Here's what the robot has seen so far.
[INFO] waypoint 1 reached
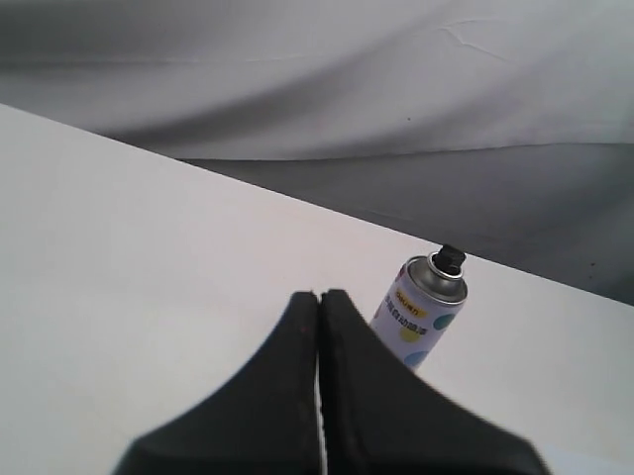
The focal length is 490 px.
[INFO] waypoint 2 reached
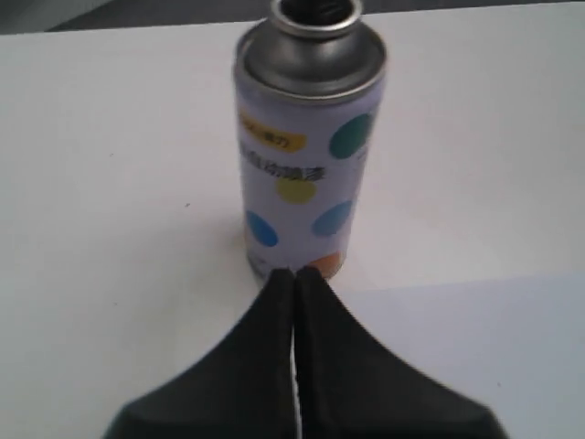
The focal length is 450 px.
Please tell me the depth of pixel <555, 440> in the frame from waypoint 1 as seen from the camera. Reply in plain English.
In camera coordinates, pixel <555, 440> in the frame from waypoint 1 has a depth of 19.5 inches.
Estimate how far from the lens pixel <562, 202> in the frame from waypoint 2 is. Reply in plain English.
Looking through the camera, pixel <562, 202> in the frame from waypoint 2 is about 11.6 inches away.
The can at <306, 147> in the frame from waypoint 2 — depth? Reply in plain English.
The camera is separated from the can at <306, 147> in the frame from waypoint 2 by 6.5 inches.
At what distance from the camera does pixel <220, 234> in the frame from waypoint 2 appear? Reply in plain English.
In camera coordinates, pixel <220, 234> in the frame from waypoint 2 has a depth of 10.8 inches.
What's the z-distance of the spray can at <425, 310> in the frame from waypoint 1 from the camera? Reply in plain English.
The spray can at <425, 310> in the frame from waypoint 1 has a depth from the camera of 15.8 inches.
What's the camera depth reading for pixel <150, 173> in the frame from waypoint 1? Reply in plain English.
The range from the camera to pixel <150, 173> in the frame from waypoint 1 is 24.7 inches.
